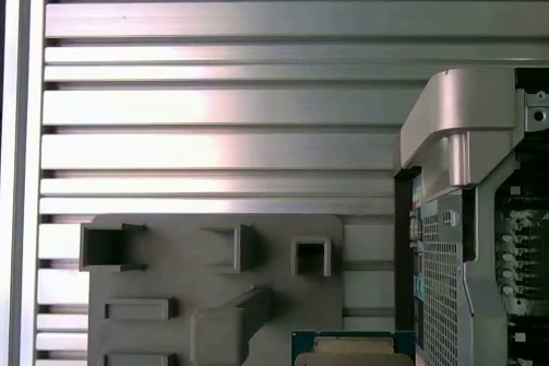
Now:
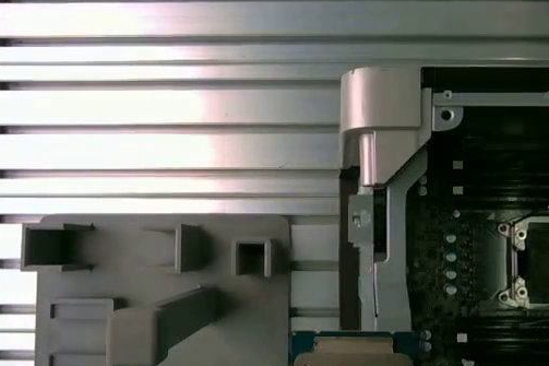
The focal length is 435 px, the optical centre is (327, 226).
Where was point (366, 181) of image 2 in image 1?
[456, 182]
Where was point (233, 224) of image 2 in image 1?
[291, 224]
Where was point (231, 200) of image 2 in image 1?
[284, 200]
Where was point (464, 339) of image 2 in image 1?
[522, 338]
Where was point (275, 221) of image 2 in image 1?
[331, 221]
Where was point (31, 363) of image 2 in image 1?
[83, 363]
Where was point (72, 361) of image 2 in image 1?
[126, 361]
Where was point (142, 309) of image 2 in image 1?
[222, 310]
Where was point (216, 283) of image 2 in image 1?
[270, 283]
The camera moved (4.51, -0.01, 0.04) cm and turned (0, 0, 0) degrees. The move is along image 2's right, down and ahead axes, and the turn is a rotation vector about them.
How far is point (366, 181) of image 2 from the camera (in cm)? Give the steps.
Match in image 1: (456, 182)
Lens distortion: small
Corrected for the turn = (456, 182) rotated by (0, 0, 0) degrees = (456, 182)
Parallax in x = 456 − 366 = 90 px
Pixels from centre = 456 − 327 = 129 px
Depth = (focal length × move right − pixels from centre × move ahead) / parallax = (435 × 4.51 − 129 × 0.04) / 90 = (1961.85 − 5.16) / 90 = 1956.69 / 90 = 21.7 cm
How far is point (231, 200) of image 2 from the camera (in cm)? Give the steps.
Match in image 1: (284, 200)
Lens distortion: small
Corrected for the turn = (284, 200) rotated by (0, 0, 0) degrees = (284, 200)
Parallax in x = 284 − 231 = 53 px
Pixels from centre = 284 − 327 = -43 px
Depth = (focal length × move right − pixels from centre × move ahead) / parallax = (435 × 4.51 − (-43) × 0.04) / 53 = (1961.85 − (-1.72)) / 53 = 1963.57 / 53 = 37.0 cm
